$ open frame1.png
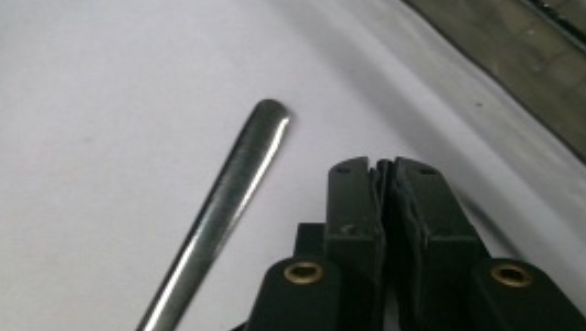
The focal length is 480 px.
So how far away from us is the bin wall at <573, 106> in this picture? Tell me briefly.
Estimated at 9.9 cm.
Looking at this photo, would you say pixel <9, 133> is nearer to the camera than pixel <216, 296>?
no
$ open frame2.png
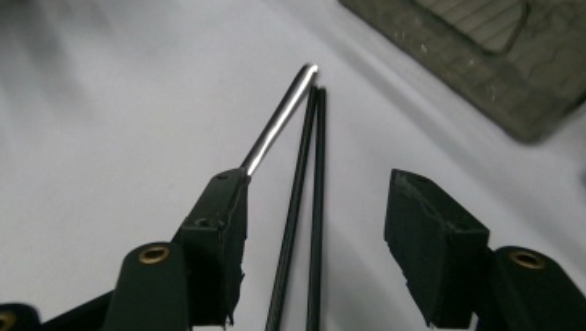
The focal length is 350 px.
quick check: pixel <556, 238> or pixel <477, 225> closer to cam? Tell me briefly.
The nearer one is pixel <477, 225>.
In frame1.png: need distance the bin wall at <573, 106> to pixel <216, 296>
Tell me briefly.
My estimate is 9.0 cm.
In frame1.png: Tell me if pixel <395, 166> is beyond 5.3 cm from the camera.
yes
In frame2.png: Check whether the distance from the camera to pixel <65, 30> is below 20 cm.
no
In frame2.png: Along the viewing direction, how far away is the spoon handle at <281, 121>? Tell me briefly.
It's roughly 18.6 cm from the lens.
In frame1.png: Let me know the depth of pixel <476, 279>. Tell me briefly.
Around 6.3 cm.
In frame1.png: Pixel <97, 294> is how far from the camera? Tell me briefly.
It's about 11.8 cm away.
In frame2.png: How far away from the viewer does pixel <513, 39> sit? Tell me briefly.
Its depth is about 14.2 cm.
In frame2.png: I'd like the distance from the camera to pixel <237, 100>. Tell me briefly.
Maybe 19.6 cm.
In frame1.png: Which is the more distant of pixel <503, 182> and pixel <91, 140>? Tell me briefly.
Pixel <91, 140>, it's more distant.
